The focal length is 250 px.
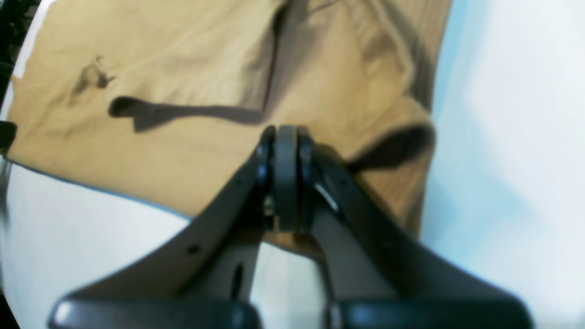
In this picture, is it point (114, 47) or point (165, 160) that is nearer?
point (165, 160)

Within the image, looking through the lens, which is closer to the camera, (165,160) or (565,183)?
(565,183)

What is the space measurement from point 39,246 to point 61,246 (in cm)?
5.3

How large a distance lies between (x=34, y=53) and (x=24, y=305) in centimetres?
35.4

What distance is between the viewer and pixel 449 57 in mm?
108

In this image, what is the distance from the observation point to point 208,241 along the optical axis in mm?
61

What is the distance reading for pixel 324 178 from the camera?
0.283ft

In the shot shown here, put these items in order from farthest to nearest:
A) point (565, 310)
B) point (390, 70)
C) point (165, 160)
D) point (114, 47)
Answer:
1. point (114, 47)
2. point (165, 160)
3. point (390, 70)
4. point (565, 310)

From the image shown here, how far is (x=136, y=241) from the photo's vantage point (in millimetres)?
182

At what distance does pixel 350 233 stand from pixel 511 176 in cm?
6.9

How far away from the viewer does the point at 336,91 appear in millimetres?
121

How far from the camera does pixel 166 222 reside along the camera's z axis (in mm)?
164

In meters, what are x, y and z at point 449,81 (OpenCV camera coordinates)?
(0.066, -0.035, 0.105)

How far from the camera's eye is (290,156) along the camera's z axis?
0.304 ft

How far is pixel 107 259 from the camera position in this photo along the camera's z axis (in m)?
0.196

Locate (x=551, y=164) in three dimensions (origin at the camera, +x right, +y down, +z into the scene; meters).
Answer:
(0.089, 0.000, 0.085)

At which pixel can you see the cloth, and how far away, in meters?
(182,151), 0.162 meters
